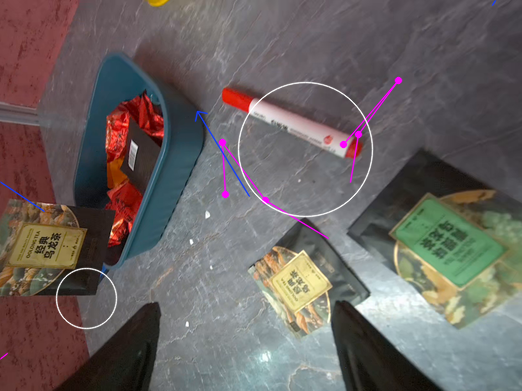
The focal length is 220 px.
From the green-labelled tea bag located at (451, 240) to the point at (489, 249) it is 1.8 cm.
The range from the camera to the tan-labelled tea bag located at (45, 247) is 18.2 cm.
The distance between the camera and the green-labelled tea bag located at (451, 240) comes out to 15.9 cm.
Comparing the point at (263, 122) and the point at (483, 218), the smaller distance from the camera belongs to the point at (483, 218).
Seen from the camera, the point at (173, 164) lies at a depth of 22.9 cm.
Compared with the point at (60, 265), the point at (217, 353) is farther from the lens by 10.1 cm.
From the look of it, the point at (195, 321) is 30.0 cm from the camera.
